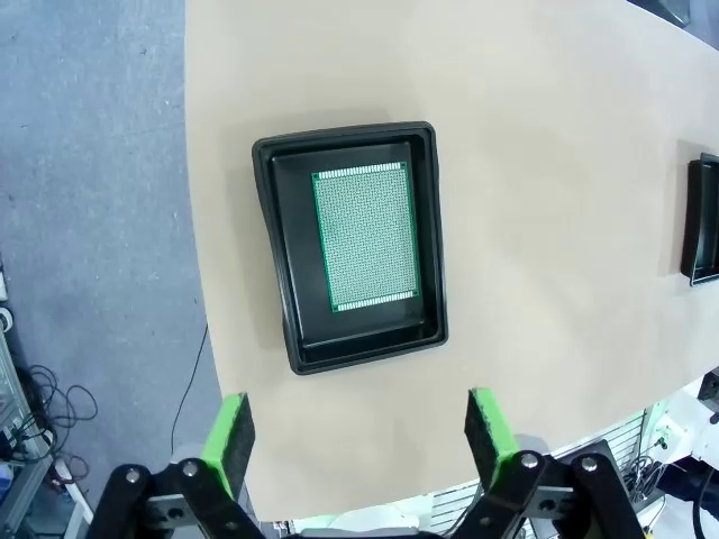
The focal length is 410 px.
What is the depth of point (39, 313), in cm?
105.7
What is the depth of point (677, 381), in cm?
53.3
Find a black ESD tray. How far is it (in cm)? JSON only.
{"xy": [326, 339], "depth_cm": 35.1}
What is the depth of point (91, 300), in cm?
109.5
